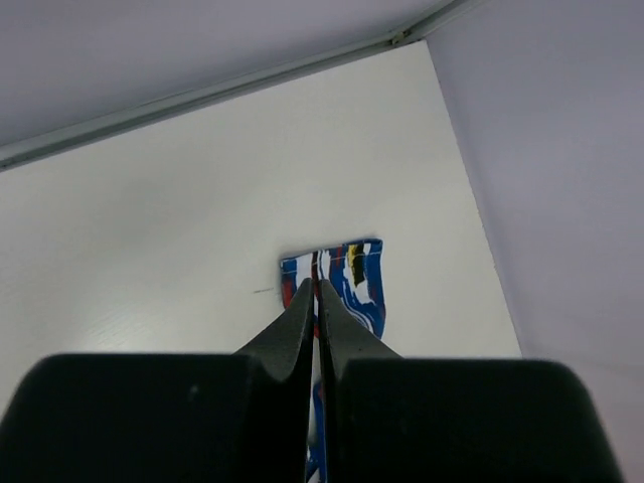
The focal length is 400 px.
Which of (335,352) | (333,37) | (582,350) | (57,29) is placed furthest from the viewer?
(582,350)

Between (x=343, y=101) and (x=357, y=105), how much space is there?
2.2 cm

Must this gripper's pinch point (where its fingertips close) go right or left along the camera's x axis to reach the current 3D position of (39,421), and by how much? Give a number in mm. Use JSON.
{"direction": "left", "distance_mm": 19}

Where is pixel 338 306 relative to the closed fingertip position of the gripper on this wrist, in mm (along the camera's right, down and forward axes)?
(8, 0, -31)

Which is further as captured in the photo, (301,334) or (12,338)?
(12,338)

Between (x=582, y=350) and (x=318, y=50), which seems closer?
(x=318, y=50)

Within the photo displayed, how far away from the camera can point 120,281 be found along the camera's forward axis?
0.362m

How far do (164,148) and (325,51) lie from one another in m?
0.243

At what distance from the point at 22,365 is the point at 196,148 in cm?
24.3

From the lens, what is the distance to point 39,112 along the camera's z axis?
1.048 feet

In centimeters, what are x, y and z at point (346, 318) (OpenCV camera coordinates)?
(0.6, 2.0, 10.6)

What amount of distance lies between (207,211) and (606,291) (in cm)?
53.8

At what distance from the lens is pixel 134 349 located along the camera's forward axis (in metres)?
0.368

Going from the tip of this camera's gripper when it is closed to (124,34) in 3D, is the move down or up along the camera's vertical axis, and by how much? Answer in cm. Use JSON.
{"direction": "up", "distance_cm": 16.1}

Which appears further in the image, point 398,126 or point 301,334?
point 398,126

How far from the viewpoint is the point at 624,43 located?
1.339 feet

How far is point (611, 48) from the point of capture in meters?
0.418

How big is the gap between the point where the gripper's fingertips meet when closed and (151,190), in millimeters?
286

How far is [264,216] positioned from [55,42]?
9.33 inches

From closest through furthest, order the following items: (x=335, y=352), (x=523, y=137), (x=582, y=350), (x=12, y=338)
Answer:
(x=335, y=352) < (x=12, y=338) < (x=523, y=137) < (x=582, y=350)

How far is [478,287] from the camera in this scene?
626mm

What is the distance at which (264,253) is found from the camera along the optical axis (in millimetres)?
435

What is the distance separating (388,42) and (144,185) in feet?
1.271

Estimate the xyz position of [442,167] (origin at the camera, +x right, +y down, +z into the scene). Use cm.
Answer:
(17.7, -11.3, 58.6)

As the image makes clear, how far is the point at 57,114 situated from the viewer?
33.2cm

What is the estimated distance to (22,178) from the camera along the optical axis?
1.064 ft

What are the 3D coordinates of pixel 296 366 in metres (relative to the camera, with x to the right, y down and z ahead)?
(-0.005, 0.024, 0.076)
